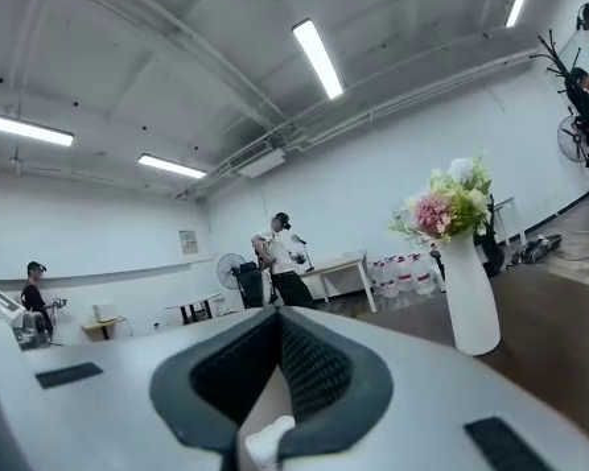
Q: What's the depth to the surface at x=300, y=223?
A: Estimated at 3.70m.
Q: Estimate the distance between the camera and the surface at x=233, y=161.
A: The depth is 3.34m.
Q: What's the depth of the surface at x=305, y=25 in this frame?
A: I'd estimate 1.15m.
